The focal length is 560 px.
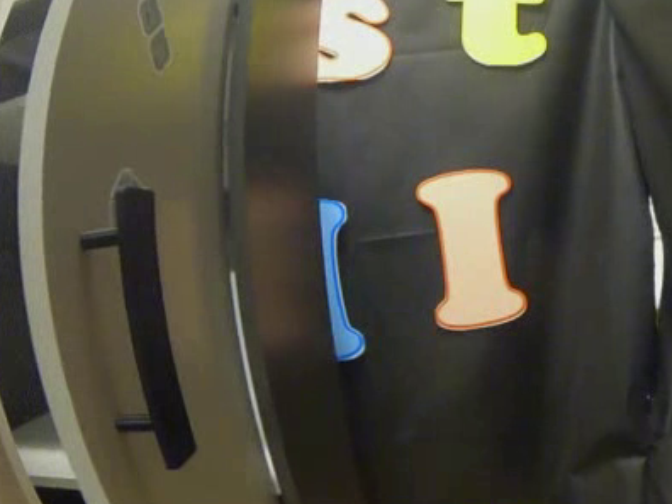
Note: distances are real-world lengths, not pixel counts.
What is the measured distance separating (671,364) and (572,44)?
2.468 feet

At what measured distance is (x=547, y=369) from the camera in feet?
3.082

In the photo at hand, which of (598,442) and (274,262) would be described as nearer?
(274,262)

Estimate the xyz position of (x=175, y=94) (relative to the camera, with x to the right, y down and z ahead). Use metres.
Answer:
(-0.119, -0.121, 0.356)

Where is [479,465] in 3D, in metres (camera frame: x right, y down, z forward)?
(0.250, 0.459, 0.932)

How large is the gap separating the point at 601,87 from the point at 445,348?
653mm

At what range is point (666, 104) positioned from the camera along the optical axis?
71.4 cm

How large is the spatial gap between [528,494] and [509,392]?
0.810 ft

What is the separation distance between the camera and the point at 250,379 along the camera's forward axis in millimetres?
452

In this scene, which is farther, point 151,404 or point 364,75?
point 364,75

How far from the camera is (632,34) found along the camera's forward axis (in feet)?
2.620

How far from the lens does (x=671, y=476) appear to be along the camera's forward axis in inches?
29.96

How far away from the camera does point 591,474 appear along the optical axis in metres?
0.885

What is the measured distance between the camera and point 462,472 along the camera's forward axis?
936mm

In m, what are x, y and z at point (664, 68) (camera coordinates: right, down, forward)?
(0.469, -0.340, 0.685)

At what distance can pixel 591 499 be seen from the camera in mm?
871

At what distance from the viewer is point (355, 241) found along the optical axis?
993mm

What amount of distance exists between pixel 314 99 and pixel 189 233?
449mm

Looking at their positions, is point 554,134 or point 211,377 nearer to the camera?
point 211,377

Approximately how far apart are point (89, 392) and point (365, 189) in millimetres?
812

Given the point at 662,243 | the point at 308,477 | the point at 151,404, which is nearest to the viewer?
the point at 151,404

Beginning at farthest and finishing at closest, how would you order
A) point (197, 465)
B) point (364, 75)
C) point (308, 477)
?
point (364, 75)
point (308, 477)
point (197, 465)

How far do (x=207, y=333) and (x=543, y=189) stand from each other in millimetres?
761
